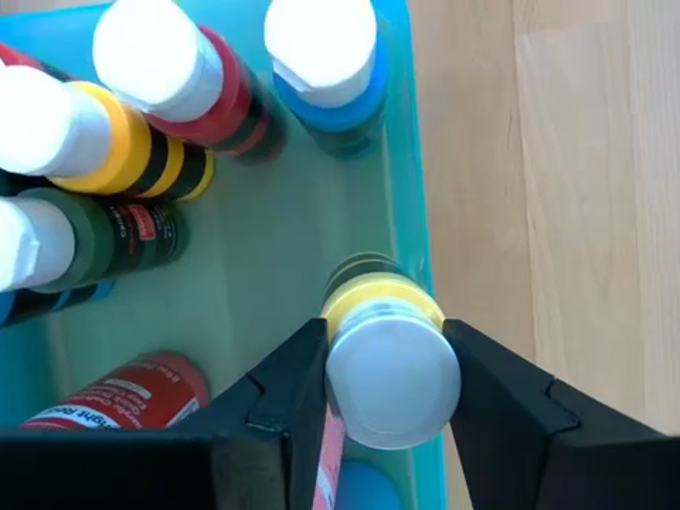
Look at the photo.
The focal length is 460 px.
the point at column 292, row 302 distance from the point at column 505, row 26 (cm) ... 15.5
the point at column 274, row 353 distance from the point at column 24, row 391 (cm) ... 18.6
the point at column 123, row 118 distance from the point at column 646, row 75 (cm) ... 20.9
